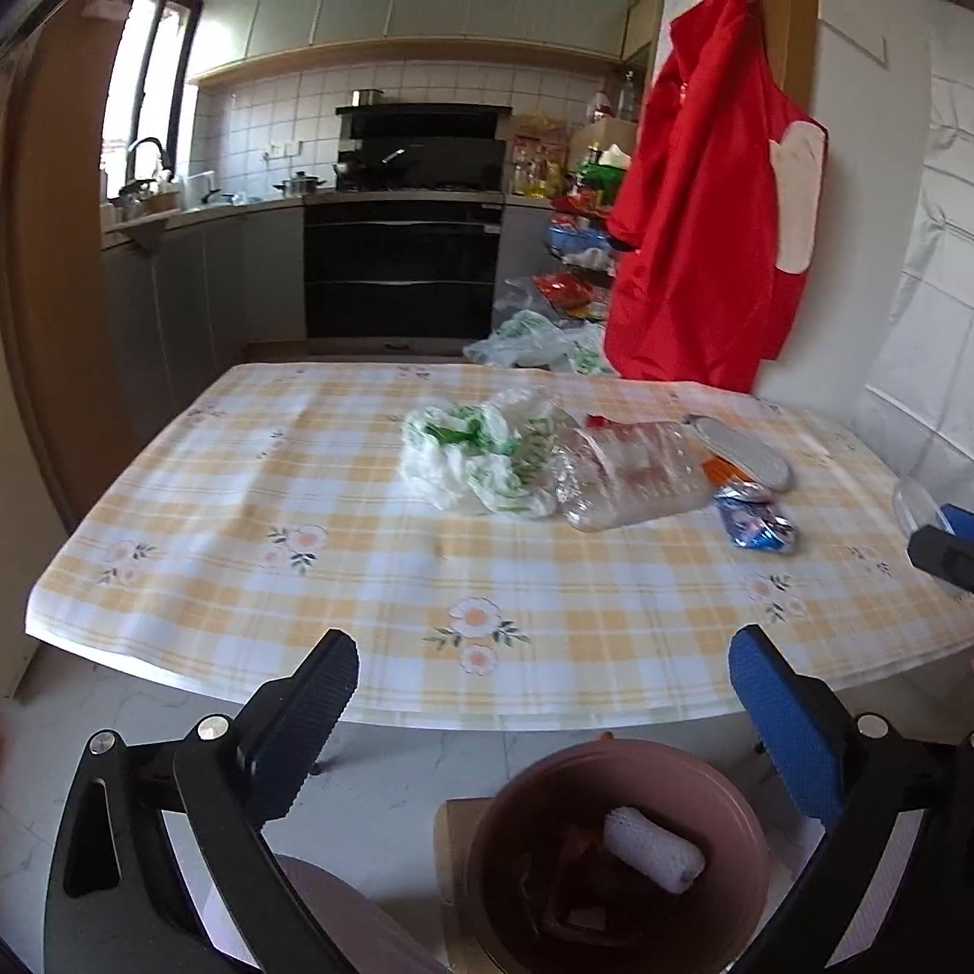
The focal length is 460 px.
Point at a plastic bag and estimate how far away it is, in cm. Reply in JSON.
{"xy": [466, 458], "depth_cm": 41.7}
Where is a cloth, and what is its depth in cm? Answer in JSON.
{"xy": [707, 295], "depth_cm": 68.7}
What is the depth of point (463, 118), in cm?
174.7
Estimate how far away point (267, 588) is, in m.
0.324
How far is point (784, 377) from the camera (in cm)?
80.3
